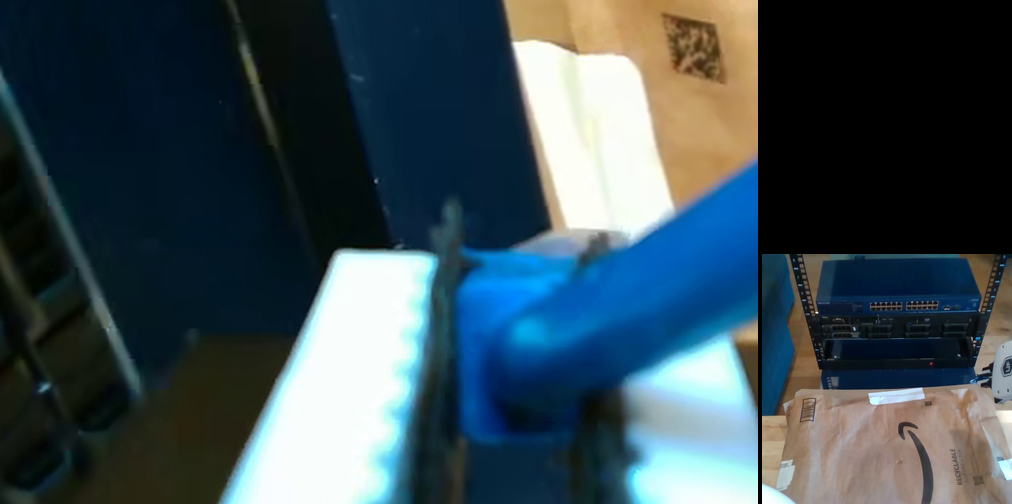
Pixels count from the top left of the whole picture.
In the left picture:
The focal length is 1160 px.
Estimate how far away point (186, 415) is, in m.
0.085
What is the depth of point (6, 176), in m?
0.342
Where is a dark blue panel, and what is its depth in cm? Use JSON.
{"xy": [405, 51], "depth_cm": 45.0}
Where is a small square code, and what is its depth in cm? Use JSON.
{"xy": [694, 48], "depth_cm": 33.0}
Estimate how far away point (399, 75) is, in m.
0.459
